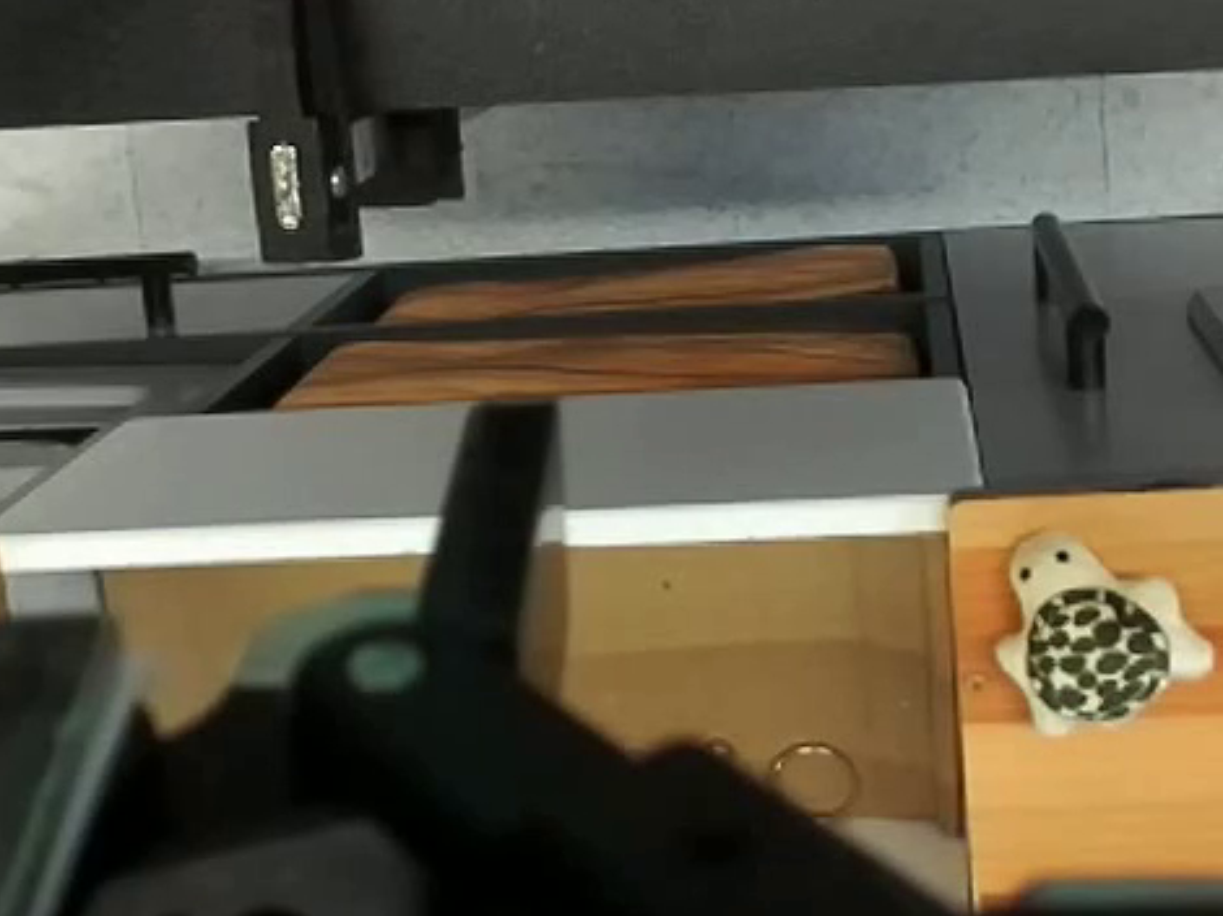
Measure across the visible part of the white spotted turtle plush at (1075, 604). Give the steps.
True size ≈ 6.4 cm
Edges: (1038, 538), (1137, 712)
Size in the image = √((1137 − 1038)² + (712 − 538)²) = 200 px
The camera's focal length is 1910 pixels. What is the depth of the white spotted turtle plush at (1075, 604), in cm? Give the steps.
Depth = focal length × true size / size in the image = 1910 × 6.4 / 200 = 61.1 cm
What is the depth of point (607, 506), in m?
0.688
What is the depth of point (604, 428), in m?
0.797
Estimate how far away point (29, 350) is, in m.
1.096
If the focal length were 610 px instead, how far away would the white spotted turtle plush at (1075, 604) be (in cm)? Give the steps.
Depth = focal length × true size / size in the image = 610 × 6.4 / 200 = 19.5 cm
